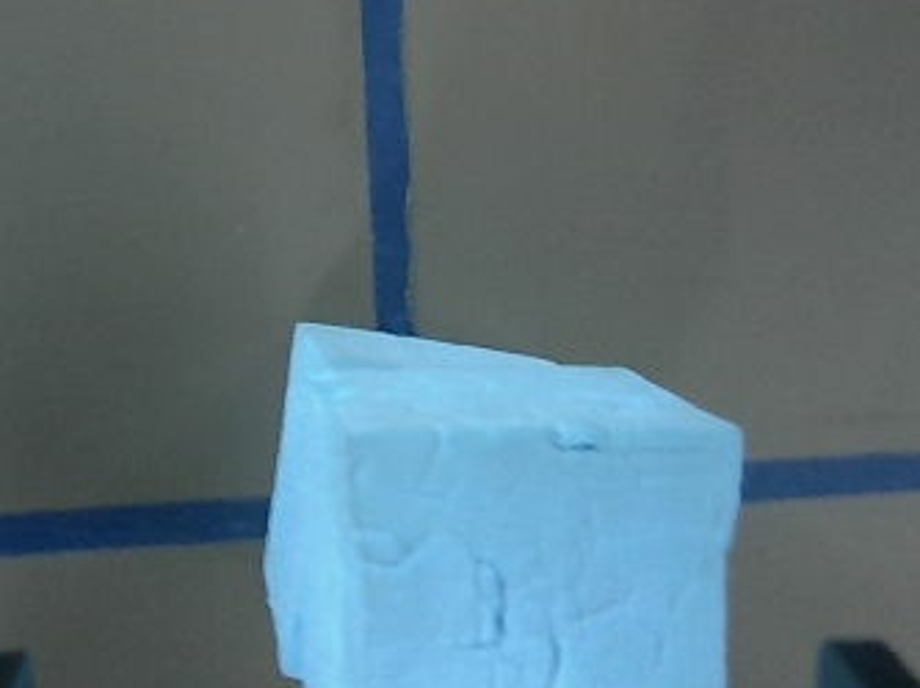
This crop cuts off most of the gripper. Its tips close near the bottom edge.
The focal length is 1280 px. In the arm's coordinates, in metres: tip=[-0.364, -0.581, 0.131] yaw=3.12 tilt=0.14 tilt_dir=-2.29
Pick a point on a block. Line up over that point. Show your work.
Block: pixel (504, 526)
Spot straight below the gripper: (388, 610)
Offset right in the image ≈ 0.017 m
Offset up in the image ≈ 0.011 m
Image right, in the arm's axes = (cos(yaw), sin(yaw)) = (cos(3.12), sin(3.12)) = (-1.000, 0.022)
Image up, in the arm's axes = (-sin(yaw), cos(yaw)) = (-0.022, -1.000)
Move = offset right × image right + offset up × image up = 0.017 × (-1.000, 0.022) + 0.011 × (-0.022, -1.000) = (-0.017, -0.011) m
New position = tip + move = (-0.364, -0.581) + (-0.017, -0.011) = (-0.381, -0.592) m
Length of the move = √((-0.017)² + (-0.011)²) = 0.02025 m
Lined up before moving (within 0.02 m)? 0.02025 ≥ 0.02, so no
